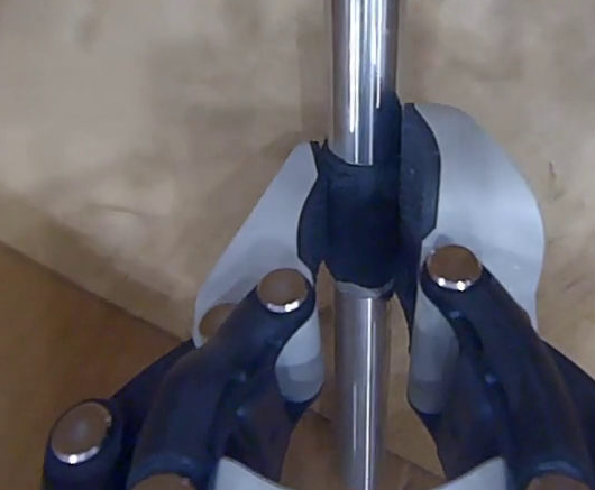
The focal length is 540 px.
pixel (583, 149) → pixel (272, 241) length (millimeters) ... 95
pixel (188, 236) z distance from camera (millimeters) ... 176
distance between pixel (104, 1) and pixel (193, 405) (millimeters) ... 100
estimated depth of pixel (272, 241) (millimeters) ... 103
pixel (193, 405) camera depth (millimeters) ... 78
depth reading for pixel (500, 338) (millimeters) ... 78
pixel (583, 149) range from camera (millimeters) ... 142
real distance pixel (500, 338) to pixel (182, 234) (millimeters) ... 117
